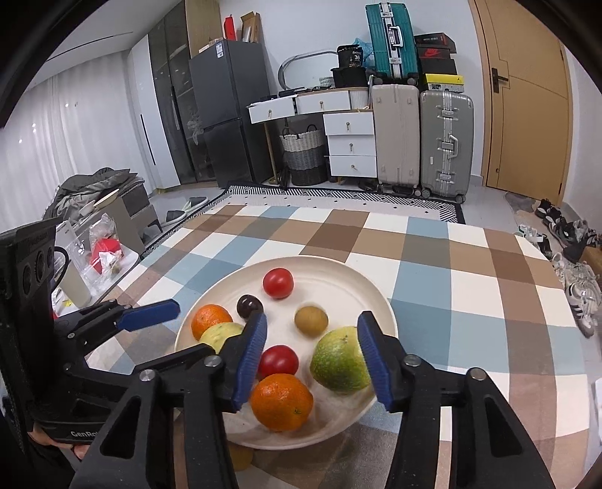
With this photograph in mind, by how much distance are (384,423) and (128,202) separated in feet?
6.681

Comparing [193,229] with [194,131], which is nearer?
[193,229]

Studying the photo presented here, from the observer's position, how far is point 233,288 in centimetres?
27.1

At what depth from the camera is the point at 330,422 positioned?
5.73 inches

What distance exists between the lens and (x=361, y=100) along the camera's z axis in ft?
4.403

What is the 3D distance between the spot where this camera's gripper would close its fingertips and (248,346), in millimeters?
48

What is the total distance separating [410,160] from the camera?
1454mm

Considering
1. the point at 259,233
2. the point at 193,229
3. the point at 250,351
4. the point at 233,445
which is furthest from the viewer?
the point at 193,229

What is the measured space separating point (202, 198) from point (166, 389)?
7.716 ft

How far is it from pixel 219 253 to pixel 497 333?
41.8cm

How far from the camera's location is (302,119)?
6.071 feet

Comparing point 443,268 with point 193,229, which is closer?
point 443,268

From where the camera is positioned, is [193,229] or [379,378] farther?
[193,229]

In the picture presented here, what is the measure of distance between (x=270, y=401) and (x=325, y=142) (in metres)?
2.057

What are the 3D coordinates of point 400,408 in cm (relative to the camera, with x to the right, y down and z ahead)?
(3.0, 5.1, 6.3)

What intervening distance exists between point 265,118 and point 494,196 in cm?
210.9

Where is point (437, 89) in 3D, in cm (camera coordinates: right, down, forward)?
(86.6, -117.9, 109.0)

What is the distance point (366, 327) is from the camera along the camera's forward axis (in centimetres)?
10.5

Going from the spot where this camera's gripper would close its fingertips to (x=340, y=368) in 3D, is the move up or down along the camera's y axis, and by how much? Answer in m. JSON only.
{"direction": "down", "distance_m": 0.038}

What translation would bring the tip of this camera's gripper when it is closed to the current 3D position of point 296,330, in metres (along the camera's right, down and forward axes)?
(-0.017, 0.036, 0.100)

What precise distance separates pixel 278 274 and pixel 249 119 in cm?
211.1

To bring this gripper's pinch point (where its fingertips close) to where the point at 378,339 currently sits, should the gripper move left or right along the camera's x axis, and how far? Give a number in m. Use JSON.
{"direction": "right", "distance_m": 0.028}

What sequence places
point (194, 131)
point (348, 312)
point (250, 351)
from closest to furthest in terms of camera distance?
point (250, 351) → point (348, 312) → point (194, 131)

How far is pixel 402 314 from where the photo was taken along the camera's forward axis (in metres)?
0.230

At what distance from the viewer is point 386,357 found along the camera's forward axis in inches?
3.22

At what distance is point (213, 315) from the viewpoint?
0.693 feet

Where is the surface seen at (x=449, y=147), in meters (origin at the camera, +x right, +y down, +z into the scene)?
(0.928, -0.760, 1.219)
